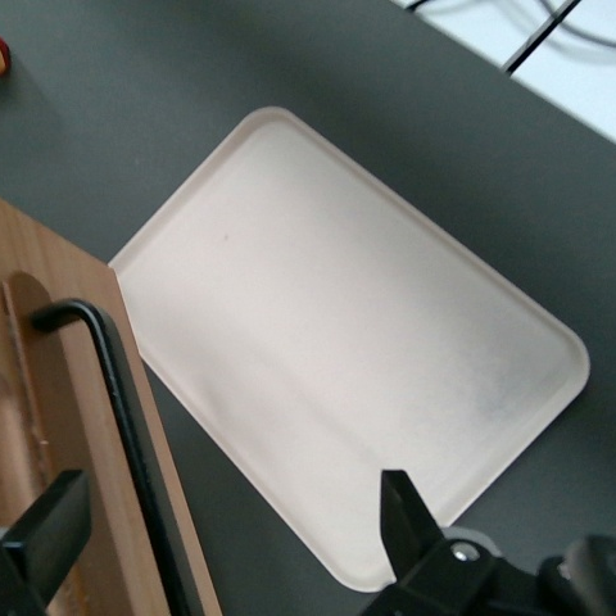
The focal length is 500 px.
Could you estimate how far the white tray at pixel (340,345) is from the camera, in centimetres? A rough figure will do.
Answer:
approx. 43 cm
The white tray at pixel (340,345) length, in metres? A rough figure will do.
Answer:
approx. 0.38 m
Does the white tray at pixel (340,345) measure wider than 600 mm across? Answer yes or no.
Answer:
no
